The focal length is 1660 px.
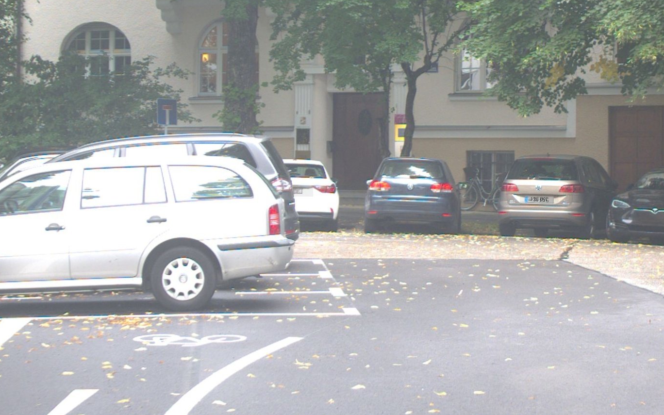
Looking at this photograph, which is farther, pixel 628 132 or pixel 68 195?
pixel 628 132

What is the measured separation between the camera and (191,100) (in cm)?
3785

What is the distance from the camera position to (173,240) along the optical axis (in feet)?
50.6

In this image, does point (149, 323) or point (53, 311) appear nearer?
point (149, 323)

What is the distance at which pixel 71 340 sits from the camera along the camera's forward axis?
13.2m

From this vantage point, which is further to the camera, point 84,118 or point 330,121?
point 330,121

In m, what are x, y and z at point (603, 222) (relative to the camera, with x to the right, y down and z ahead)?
(4.93, 0.27, 30.40)

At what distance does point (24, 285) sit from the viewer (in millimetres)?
15417

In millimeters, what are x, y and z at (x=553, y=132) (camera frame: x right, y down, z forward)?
(5361, -1801, 40473)

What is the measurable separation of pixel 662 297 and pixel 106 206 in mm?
5853

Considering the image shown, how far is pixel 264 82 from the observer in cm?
3726

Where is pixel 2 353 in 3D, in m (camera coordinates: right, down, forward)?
(-2.47, 1.09, 12.41)

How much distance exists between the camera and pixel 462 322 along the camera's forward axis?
14696 millimetres

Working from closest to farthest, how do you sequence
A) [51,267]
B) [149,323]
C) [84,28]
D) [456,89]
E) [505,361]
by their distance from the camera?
1. [505,361]
2. [149,323]
3. [51,267]
4. [456,89]
5. [84,28]

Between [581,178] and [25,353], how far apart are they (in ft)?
63.3

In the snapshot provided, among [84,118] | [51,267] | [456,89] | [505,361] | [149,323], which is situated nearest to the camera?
[505,361]

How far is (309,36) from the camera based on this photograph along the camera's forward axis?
143 feet

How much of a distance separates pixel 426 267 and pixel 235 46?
79.9 ft

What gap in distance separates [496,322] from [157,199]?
337 cm

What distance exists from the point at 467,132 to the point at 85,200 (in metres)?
26.7

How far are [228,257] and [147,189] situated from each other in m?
0.98

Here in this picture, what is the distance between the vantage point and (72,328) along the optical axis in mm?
15295

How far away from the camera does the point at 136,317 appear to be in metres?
15.0
